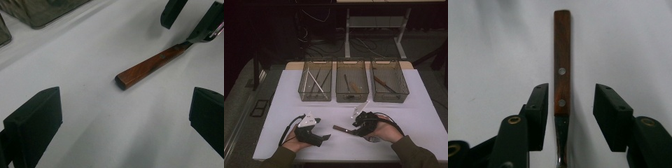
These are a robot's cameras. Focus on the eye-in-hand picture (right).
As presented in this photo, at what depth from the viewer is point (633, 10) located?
15.5 cm

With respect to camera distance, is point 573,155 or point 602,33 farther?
point 602,33

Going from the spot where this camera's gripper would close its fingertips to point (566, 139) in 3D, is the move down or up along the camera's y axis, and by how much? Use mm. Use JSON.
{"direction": "down", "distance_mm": 39}

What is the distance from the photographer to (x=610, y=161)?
0.122 meters

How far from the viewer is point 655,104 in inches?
5.19

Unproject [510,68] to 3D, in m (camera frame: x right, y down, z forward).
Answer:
(-0.047, -0.015, 0.143)

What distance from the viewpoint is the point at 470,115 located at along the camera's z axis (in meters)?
0.132

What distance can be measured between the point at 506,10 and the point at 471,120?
0.379 ft

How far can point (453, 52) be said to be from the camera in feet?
0.485

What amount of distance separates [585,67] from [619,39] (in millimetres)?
44

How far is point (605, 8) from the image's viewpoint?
15.6cm

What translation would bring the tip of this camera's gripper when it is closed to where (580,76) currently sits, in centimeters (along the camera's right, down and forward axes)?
(1.3, -1.3, 2.7)

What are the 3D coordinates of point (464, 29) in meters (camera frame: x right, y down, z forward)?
(-0.099, -0.057, 0.154)

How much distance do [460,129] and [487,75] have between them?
0.053 m

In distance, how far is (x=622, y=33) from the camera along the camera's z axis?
149 mm

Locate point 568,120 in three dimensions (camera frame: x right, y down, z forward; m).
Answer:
(0.007, 0.031, 0.127)

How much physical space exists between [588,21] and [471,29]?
121 millimetres

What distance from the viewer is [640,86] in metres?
0.136

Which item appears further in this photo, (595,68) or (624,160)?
(595,68)

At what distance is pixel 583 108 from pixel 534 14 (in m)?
0.107

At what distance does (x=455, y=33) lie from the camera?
0.153 metres

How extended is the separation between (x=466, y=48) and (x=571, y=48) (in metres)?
0.104

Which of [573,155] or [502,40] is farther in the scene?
[502,40]

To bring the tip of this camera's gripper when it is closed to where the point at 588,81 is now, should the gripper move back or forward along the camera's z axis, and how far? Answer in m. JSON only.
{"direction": "forward", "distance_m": 0.026}

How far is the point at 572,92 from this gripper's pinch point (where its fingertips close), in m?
0.024
